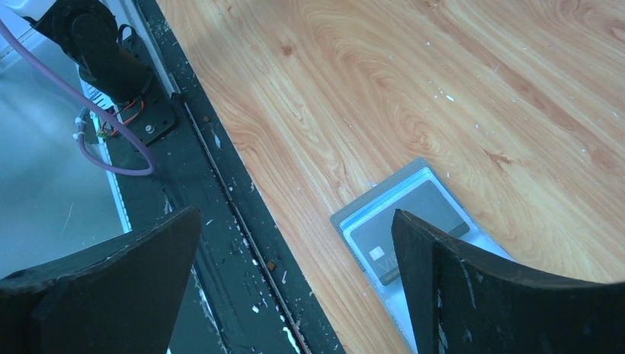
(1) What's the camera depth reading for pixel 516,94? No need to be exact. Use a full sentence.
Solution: Seen from the camera, pixel 516,94 lies at a depth of 301mm.
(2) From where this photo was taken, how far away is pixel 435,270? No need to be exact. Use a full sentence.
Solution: The image puts pixel 435,270 at a depth of 98mm.
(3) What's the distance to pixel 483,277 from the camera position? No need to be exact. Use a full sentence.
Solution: From the lens, pixel 483,277 is about 73mm away.
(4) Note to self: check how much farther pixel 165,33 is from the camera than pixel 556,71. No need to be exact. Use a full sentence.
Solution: The depth of pixel 165,33 exceeds that of pixel 556,71 by 187mm.
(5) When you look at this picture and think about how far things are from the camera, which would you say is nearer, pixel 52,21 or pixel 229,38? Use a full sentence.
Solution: Of pixel 52,21 and pixel 229,38, the lower depth value goes to pixel 52,21.
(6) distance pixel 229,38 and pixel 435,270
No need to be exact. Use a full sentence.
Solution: A string stretched from pixel 229,38 to pixel 435,270 would measure 426mm.
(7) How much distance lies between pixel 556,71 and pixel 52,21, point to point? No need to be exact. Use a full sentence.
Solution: Going straight from pixel 556,71 to pixel 52,21 covers 482mm.
